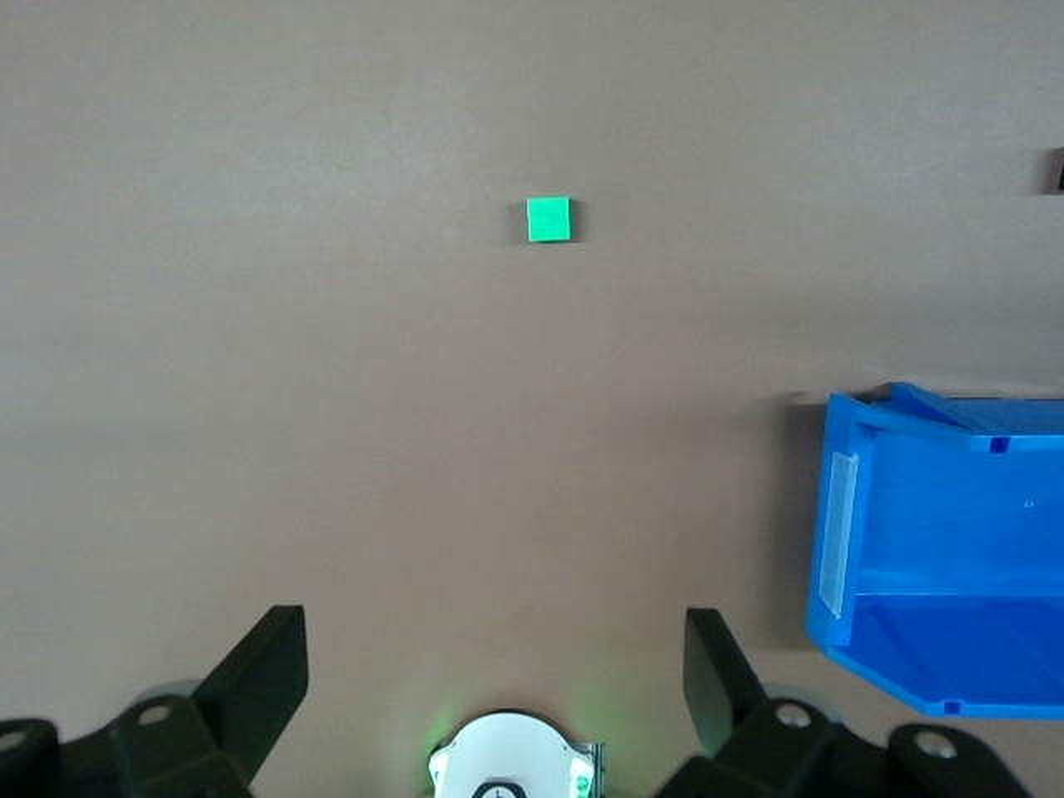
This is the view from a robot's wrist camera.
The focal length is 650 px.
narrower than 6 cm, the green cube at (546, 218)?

Yep

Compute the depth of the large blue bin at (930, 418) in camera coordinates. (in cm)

Looks like 51.7 cm.

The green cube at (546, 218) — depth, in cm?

The green cube at (546, 218) sits about 54.9 cm away.

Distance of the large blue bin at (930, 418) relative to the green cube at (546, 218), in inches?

My estimate is 14.0 in.

